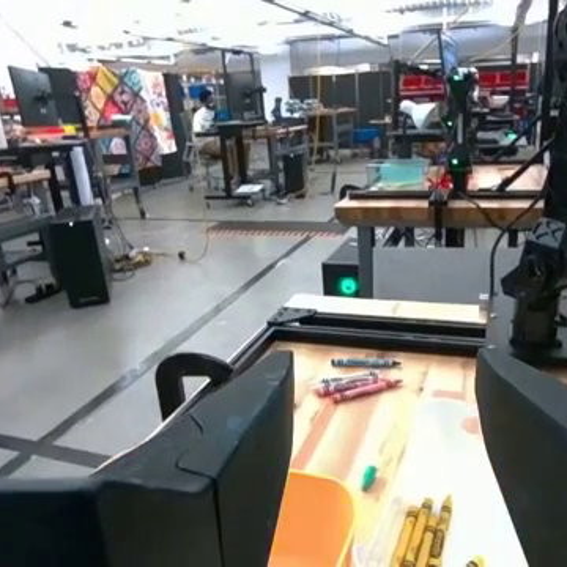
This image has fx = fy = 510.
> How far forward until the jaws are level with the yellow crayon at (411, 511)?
23.9 cm in the pointing direction.
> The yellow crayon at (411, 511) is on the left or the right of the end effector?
Right, that's it.
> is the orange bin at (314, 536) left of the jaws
yes
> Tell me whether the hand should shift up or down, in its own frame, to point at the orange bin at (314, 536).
The gripper should go down.
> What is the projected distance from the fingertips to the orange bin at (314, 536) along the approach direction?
Estimated 19.4 cm.
